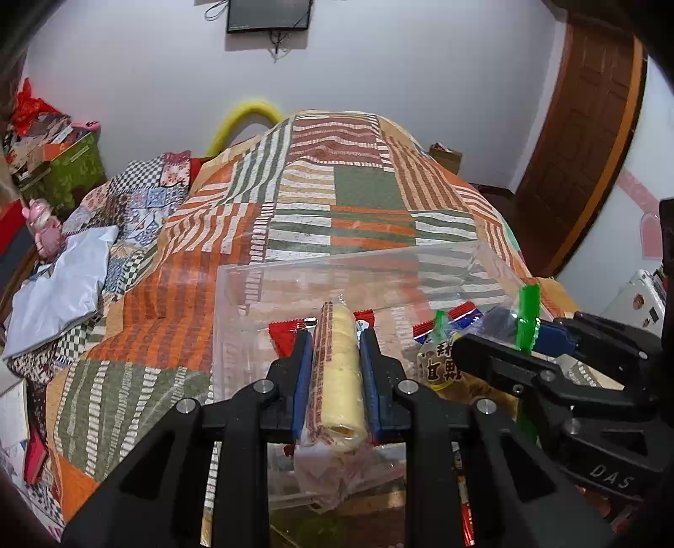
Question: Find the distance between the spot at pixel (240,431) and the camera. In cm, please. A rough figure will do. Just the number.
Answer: 6

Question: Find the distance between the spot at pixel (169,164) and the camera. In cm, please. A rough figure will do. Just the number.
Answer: 66

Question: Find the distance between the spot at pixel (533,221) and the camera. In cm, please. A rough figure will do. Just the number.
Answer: 168

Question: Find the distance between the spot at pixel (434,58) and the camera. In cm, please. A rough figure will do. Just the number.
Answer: 104

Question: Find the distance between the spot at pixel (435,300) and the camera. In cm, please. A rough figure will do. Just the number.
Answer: 27

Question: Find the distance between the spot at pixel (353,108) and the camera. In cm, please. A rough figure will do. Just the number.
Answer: 123

